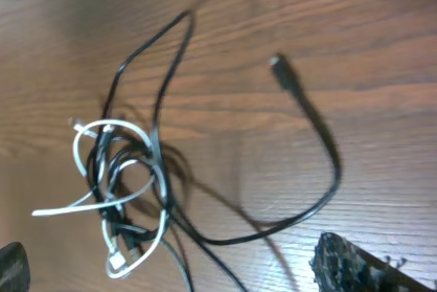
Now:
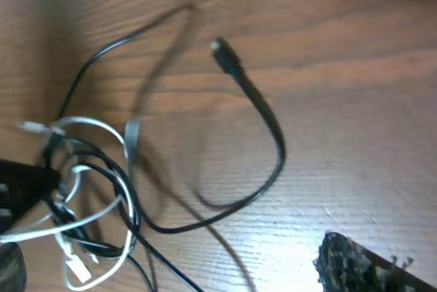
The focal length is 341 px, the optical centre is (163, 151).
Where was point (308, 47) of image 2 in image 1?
[374, 69]
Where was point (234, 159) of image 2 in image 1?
[290, 180]
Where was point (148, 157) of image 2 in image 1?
[200, 174]
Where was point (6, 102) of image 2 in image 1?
[61, 114]
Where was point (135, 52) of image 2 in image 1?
[190, 70]
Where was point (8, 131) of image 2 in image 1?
[62, 142]
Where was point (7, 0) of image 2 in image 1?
[67, 18]
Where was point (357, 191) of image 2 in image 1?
[426, 220]
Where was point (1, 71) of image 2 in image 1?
[58, 85]
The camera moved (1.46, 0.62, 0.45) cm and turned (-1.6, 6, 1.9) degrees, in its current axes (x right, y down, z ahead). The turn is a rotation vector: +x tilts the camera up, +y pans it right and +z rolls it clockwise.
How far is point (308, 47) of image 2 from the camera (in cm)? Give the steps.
Match in image 1: (374, 69)
Lens distortion: small
Without the rotation = (374, 69) rotated by (1.6, -6, -1.9) degrees = (326, 58)
Disparity in x = 326 - 308 = 18 px
Pixels from centre = 326 - 163 = 163 px
Depth = (focal length · move right - pixels from centre · move ahead) / disparity = (341 · 1.46 - 163 · 0.45) / 18 = (497.86 - 73.35) / 18 = 424.51 / 18 = 23.6 cm
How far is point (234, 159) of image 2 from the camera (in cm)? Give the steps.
Match in image 1: (290, 180)
Lens distortion: small
Without the rotation = (290, 180) rotated by (1.6, -6, -1.9) degrees = (251, 166)
Disparity in x = 251 - 234 = 17 px
Pixels from centre = 251 - 163 = 88 px
Depth = (focal length · move right - pixels from centre · move ahead) / disparity = (341 · 1.46 - 88 · 0.45) / 17 = (497.86 - 39.6) / 17 = 458.26 / 17 = 27.0 cm
